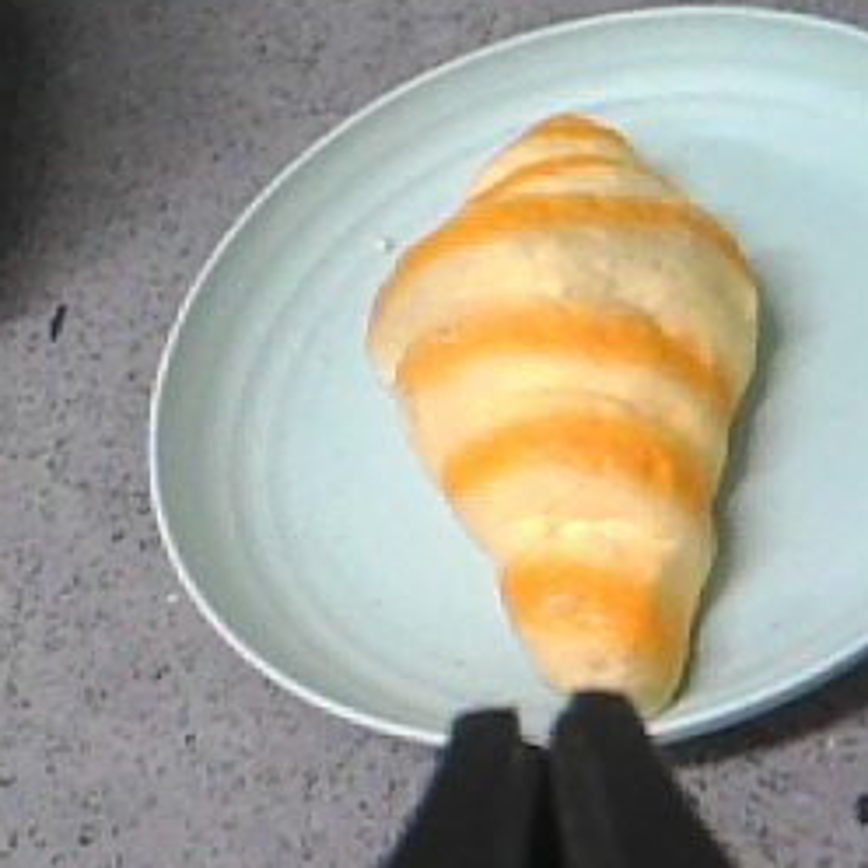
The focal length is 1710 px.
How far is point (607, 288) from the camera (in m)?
0.339
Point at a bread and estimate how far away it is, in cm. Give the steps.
Pixel: (561, 337)
Endpoints: (448, 499), (754, 329)
Size in the image = √((754 − 448)² + (499 − 329)²) = 350 px
Physical size ≈ 7.2 cm
Distance = focal length × physical size ÷ size in the image = 1710 × 7.2 ÷ 350 = 35.2 cm
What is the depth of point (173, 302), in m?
0.439
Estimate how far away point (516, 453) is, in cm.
32.8
